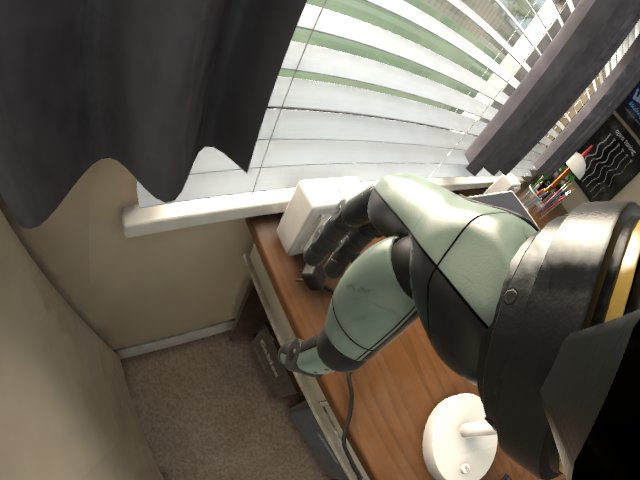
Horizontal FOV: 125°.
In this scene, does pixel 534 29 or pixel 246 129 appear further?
pixel 534 29

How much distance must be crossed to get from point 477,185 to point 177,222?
36.39 inches

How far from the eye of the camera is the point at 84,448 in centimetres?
26.5

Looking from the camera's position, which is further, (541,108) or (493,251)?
(541,108)

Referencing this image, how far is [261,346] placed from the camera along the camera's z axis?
3.193 ft

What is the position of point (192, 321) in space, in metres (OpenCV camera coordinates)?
(-0.423, 0.270, 0.887)

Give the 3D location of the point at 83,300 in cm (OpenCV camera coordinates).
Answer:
(-52.2, 13.4, 49.3)

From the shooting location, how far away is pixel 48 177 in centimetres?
13.9

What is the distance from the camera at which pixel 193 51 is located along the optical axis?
0.409ft

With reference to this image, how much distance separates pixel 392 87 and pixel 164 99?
30.9 centimetres

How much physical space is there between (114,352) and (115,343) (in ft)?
0.11

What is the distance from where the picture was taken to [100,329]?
63.4cm

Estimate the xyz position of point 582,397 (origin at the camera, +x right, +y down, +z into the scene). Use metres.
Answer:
(0.019, 0.011, 0.013)

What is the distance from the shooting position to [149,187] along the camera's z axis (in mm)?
197

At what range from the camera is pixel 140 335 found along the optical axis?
31.19 inches

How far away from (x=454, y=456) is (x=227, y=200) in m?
0.55

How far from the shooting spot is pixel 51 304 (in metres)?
0.35

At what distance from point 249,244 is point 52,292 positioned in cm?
43.2

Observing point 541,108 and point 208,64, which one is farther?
point 541,108

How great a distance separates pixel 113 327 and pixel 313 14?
85.8 cm

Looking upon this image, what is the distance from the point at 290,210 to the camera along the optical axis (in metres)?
0.44

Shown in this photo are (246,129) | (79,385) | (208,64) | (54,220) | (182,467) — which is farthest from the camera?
(182,467)

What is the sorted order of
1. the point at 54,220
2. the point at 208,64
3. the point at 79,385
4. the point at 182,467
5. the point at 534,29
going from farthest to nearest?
the point at 182,467 → the point at 534,29 → the point at 79,385 → the point at 54,220 → the point at 208,64
